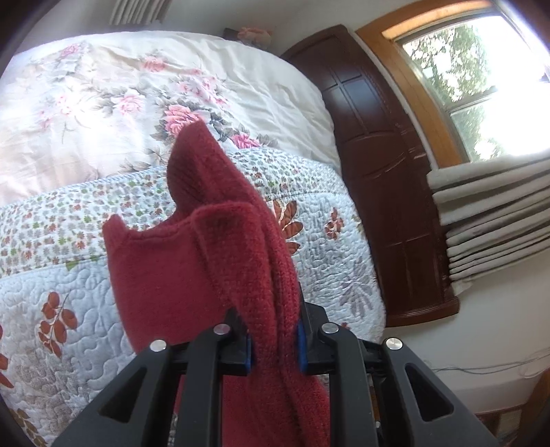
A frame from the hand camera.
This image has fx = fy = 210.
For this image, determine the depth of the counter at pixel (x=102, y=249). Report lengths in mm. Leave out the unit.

can't see any counter

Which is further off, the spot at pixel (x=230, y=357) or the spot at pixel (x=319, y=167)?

spot at pixel (x=319, y=167)

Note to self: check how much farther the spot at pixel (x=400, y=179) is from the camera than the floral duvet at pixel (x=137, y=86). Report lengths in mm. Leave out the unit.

389

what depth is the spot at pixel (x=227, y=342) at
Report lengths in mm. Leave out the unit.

73

